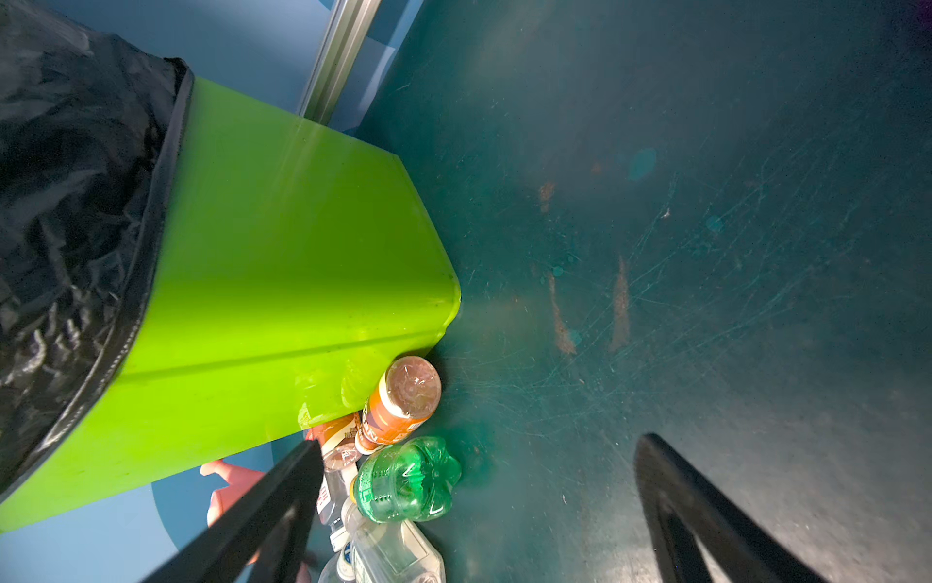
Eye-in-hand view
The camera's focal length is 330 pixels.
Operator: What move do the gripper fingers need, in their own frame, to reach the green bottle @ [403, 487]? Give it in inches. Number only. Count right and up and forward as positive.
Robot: (-2.1, -7.6, +4.3)
